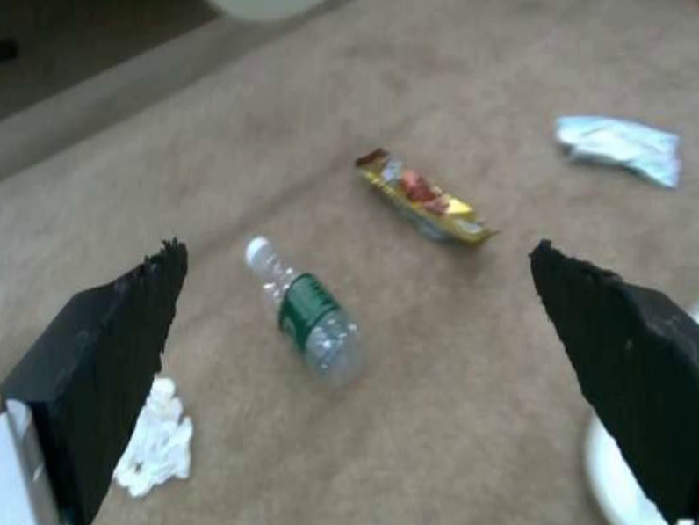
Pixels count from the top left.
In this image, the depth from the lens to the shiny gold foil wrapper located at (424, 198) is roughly 57 cm.
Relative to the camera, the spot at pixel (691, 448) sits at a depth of 8 cm.
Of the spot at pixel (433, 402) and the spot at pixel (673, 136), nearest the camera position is the spot at pixel (433, 402).
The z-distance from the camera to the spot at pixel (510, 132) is 66 cm.
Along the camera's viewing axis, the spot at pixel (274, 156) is 66 cm out.
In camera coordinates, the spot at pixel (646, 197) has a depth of 57 cm.
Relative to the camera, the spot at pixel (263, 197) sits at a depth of 61 cm.
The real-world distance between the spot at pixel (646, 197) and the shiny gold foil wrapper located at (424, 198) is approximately 29 cm.
